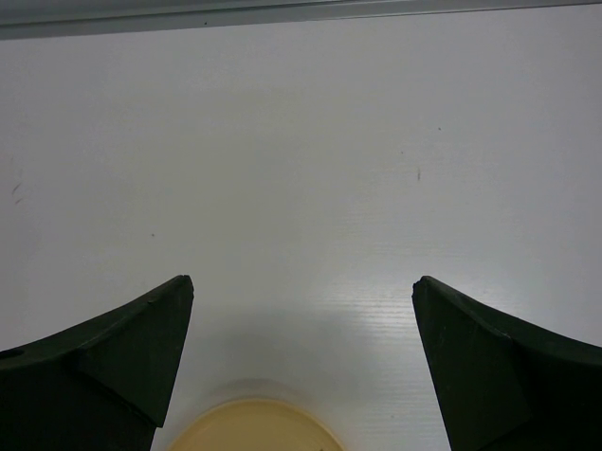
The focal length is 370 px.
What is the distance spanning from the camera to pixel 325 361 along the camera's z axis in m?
0.364

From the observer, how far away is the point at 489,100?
1.380 ft

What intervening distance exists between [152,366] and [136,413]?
1.4cm

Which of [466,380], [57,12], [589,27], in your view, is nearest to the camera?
[466,380]

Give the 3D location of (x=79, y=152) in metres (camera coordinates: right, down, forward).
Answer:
(-0.268, -0.089, 0.453)

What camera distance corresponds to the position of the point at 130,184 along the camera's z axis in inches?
17.13

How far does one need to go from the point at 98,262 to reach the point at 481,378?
0.420m

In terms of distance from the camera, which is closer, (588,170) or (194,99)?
(588,170)

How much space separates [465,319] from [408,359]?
0.929 ft

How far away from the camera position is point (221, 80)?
18.18 inches

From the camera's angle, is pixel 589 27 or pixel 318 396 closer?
pixel 318 396

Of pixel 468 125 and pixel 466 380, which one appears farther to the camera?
pixel 468 125

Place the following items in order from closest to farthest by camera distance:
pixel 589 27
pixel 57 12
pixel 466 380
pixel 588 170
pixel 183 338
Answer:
1. pixel 466 380
2. pixel 183 338
3. pixel 588 170
4. pixel 589 27
5. pixel 57 12

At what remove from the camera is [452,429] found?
0.110m

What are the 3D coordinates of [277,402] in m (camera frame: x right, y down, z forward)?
(-0.022, 0.166, 0.348)

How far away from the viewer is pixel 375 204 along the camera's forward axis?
1.317 feet

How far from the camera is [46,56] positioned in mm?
498

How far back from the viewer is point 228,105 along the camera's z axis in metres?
0.451

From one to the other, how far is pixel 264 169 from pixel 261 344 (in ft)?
0.624

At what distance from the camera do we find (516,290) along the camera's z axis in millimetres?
364

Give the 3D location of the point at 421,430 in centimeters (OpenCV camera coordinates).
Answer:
(11.2, 19.1, 34.0)

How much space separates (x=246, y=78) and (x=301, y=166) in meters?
0.137

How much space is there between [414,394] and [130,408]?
0.315 metres
